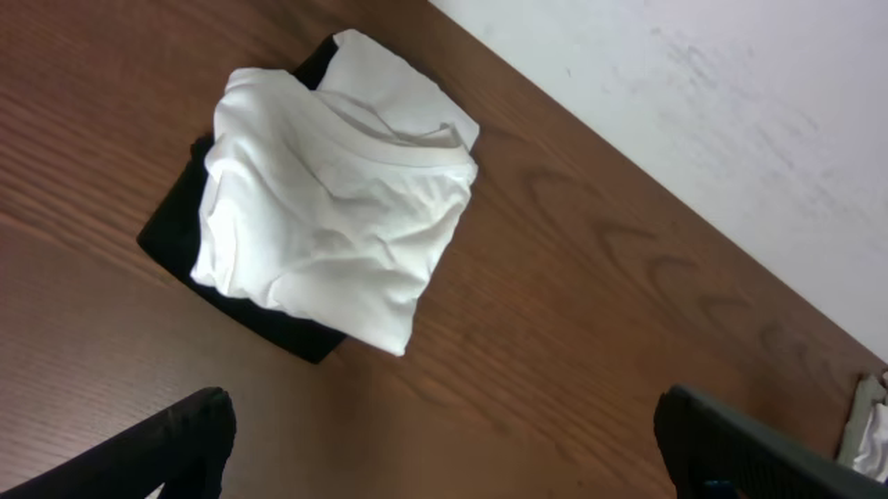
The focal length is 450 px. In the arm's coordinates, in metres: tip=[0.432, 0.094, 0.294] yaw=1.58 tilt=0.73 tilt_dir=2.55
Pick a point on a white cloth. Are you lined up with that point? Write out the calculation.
White cloth: pixel (335, 201)
Where the gripper would land if lowered straight down: (277, 331)
Gap right in the picture ≈ 0.026 m
Gap up in the picture ≈ 0.095 m
Picture right, in the arm's axes = (cos(yaw), sin(yaw)) = (cos(1.58), sin(1.58)) = (-0.009, 1.000)
Picture up, in the arm's axes = (-sin(yaw), cos(yaw)) = (-1.000, -0.009)
Move = gap right × picture right + gap up × picture up = 0.026 × (-0.009, 1.000) + 0.095 × (-1.000, -0.009) = (-0.095, 0.025) m
Goal = tip + move = (0.432, 0.094) + (-0.095, 0.025) = (0.337, 0.119) m
Length of the move = √((-0.095)² + 0.025²) = 0.098 m
Lined up (within 0.02 m)? 0.098 ≥ 0.02, so no
